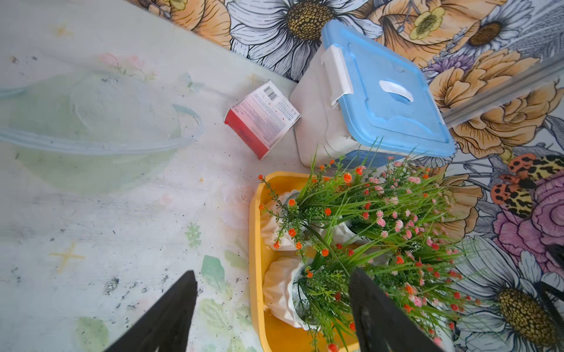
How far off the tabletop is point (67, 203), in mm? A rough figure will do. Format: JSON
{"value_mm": 0}

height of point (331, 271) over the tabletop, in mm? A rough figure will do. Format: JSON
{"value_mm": 135}

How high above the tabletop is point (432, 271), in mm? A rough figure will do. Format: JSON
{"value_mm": 154}

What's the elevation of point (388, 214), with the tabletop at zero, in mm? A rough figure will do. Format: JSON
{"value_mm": 161}

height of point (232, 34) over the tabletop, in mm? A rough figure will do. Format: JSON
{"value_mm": 20}

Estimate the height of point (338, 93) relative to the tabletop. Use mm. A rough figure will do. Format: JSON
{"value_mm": 169}

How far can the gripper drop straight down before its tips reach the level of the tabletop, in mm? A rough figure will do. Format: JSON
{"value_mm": 243}

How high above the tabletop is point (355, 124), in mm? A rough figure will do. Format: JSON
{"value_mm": 177}

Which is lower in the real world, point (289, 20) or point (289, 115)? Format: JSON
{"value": "point (289, 115)"}

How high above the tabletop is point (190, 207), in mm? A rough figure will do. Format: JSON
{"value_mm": 0}

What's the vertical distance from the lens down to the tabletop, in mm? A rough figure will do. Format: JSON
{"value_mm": 338}

